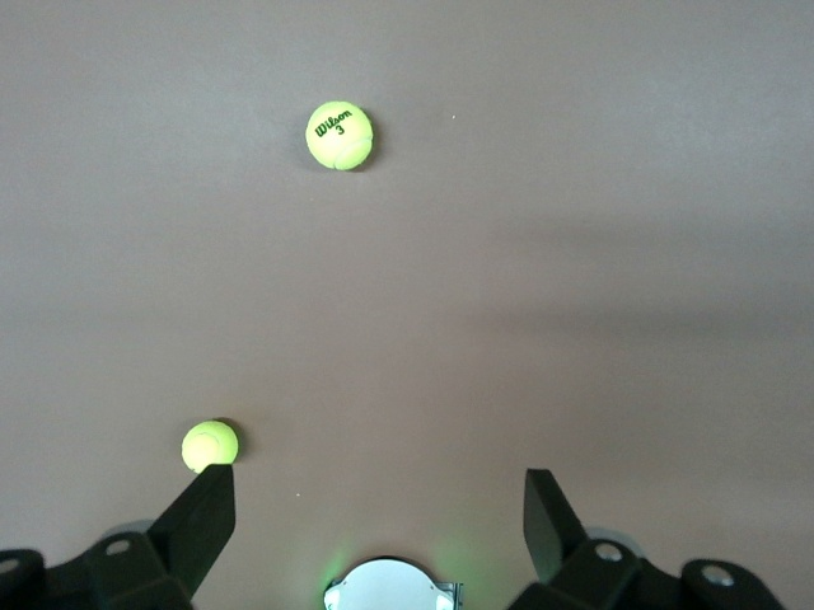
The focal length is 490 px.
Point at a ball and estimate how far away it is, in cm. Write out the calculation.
Pixel: (340, 130)
Edge pixels: (339, 102), (339, 169)
Size in the image = 169 - 102 = 67 px
True size ≈ 6.6 cm
Depth = focal length · true size / size in the image = 490 · 6.6 / 67 = 48.3 cm
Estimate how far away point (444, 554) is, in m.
0.70
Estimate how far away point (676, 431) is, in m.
0.63
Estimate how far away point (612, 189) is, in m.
0.55
